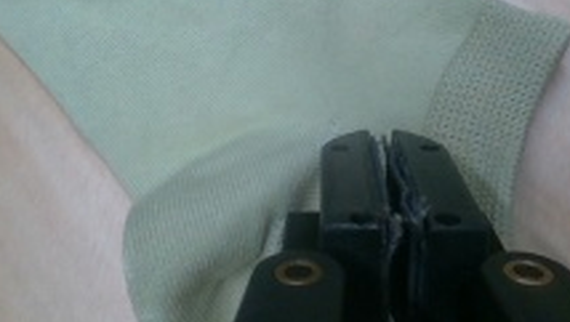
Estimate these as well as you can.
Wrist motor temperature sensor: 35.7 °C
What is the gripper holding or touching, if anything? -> It seems to be touching green fabric
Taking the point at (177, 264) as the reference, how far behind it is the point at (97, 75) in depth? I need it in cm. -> 3 centimetres farther.
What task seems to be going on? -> The robot seems to be handling or folding a pale green piece of fabric.
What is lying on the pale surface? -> A light green fabric item
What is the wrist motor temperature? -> 35.7 °C
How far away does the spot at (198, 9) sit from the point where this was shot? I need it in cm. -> 12 centimetres.
